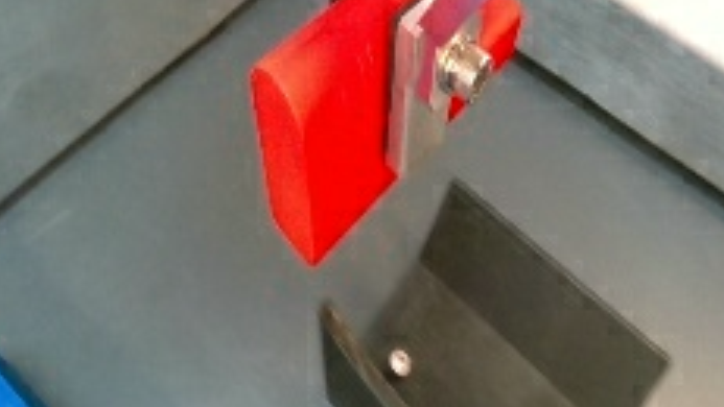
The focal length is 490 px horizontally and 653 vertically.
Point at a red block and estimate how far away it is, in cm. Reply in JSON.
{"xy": [321, 98], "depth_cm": 11.8}
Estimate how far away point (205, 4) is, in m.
0.360
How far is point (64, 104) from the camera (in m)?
0.313
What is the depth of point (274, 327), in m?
0.269
